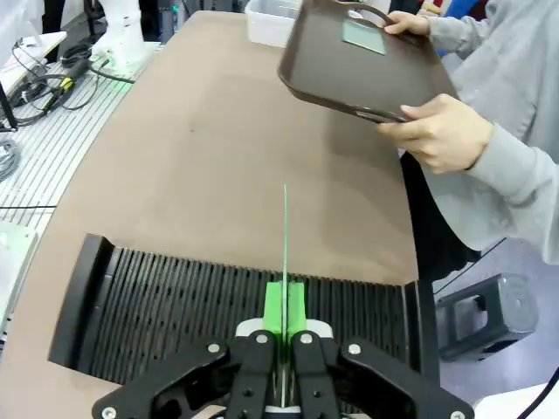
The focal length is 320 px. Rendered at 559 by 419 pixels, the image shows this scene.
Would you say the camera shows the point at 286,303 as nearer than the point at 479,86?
Yes

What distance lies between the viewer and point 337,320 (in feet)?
1.260

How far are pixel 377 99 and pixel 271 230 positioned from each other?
24.8 centimetres

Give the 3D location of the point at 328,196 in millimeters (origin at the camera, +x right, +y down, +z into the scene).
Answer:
(83, -35, 516)

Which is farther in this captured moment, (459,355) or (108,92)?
(459,355)

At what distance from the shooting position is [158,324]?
0.348 metres

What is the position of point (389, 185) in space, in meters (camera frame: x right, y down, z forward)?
(0.206, -0.060, 0.555)

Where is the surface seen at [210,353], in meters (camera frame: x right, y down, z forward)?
(-0.023, 0.045, 0.097)

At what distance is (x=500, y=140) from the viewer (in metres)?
0.291

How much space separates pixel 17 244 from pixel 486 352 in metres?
1.761

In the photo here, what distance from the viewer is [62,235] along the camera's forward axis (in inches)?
15.94

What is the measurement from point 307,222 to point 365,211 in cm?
10.6

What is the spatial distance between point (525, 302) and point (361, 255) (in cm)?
113.2

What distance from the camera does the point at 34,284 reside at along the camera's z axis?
13.94 inches

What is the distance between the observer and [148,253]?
39.5 centimetres

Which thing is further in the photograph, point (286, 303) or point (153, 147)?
point (153, 147)

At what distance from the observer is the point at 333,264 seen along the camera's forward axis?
1.477 ft

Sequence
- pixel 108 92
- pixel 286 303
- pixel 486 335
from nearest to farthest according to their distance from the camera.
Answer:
pixel 286 303, pixel 108 92, pixel 486 335

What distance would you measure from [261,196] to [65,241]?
1.051 ft

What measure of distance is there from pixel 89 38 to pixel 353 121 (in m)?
2.959

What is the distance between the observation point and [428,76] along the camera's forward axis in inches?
19.48

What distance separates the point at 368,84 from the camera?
42.0 centimetres

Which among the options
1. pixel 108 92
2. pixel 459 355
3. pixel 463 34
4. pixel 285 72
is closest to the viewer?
pixel 285 72
